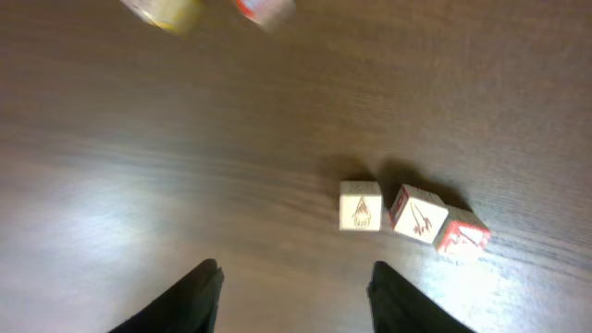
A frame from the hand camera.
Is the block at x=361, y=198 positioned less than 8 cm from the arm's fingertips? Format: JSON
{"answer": false}
